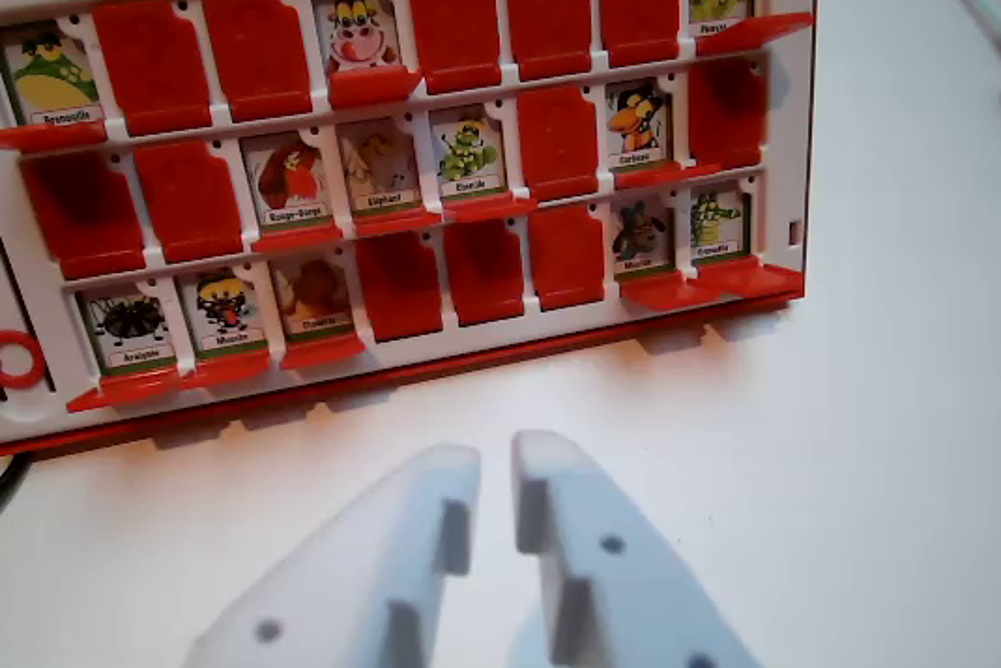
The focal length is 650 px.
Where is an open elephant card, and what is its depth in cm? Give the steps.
Position in the image: (378, 167)
Endpoints: (344, 173), (416, 161)
Size in the image = √((416 - 344)² + (173 - 161)²) = 73 px
Physical size ≈ 2.5 cm
Depth = focal length × physical size / size in the image = 650 × 2.5 / 73 = 22.3 cm
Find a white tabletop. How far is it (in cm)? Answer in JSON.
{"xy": [884, 485], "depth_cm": 23.5}
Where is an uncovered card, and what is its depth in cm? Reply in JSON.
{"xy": [289, 178], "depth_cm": 21.9}
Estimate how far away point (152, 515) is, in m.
0.226
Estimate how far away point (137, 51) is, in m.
0.194
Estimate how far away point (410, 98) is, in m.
0.210
